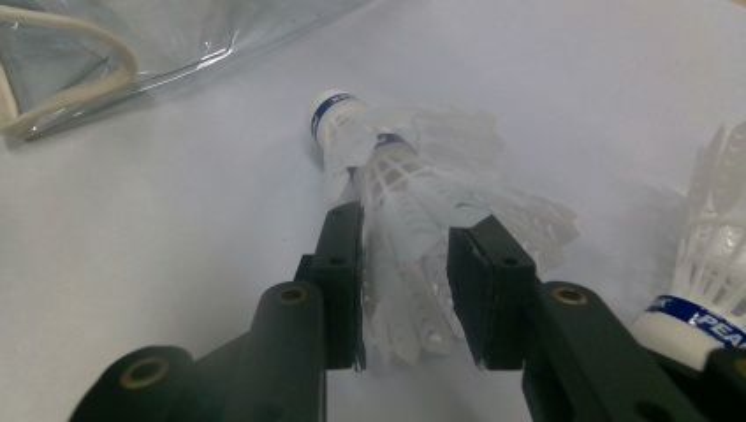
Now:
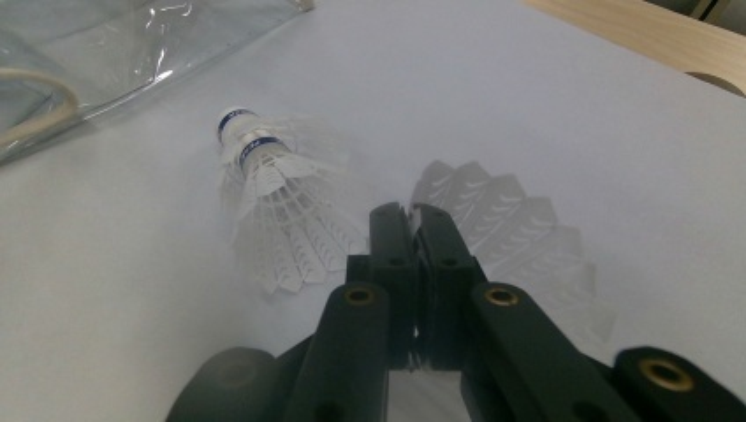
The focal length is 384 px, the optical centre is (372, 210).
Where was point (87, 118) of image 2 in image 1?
[144, 89]
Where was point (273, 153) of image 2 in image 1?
[394, 159]
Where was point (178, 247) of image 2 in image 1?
[247, 271]
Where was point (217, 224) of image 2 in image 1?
[300, 245]
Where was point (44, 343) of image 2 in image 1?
[60, 391]
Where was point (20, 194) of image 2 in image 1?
[57, 175]
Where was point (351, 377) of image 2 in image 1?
on the gripper
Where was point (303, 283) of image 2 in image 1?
[422, 352]
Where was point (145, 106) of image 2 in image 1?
[214, 80]
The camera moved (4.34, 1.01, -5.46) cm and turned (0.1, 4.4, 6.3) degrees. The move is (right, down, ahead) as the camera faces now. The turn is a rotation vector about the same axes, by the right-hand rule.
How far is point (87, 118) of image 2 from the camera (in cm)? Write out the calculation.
Same point in image 1: (144, 89)
Lens distortion: small
With the camera's turn undone = (144, 89) rotated by (-0.1, -4.4, -6.3) degrees = (89, 112)
Disparity in y = 112 - 118 = -6 px, too small to triangulate
Estimated depth ≈ 24.2 cm
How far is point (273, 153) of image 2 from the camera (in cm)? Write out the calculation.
Same point in image 1: (394, 159)
Lens distortion: small
With the camera's turn undone = (394, 159) rotated by (-0.1, -4.4, -6.3) degrees = (359, 159)
Disparity in x = 359 - 273 = 86 px
Pixels from centre = 359 - 372 = -13 px
Depth = (focal length · move right - pixels from centre · move ahead) / disparity = (384 · 4.34 - (-13) · (-5.46)) / 86 = (1666.56 - 70.98) / 86 = 1595.58 / 86 = 18.6 cm
